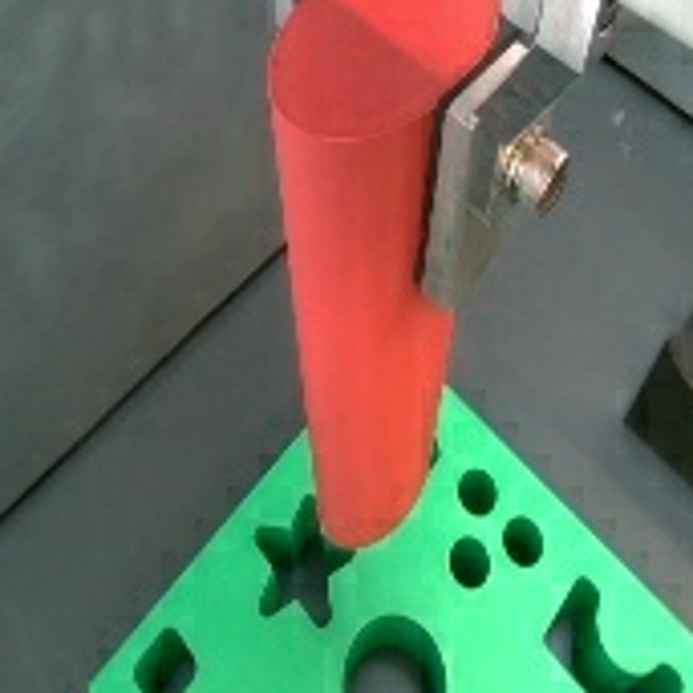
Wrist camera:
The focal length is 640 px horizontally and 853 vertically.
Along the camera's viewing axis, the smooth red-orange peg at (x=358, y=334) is 15.1 cm out.
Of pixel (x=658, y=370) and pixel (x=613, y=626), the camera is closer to pixel (x=613, y=626).
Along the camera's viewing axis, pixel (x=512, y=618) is 33.3 cm out.
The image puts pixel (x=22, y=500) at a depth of 42.1 cm.
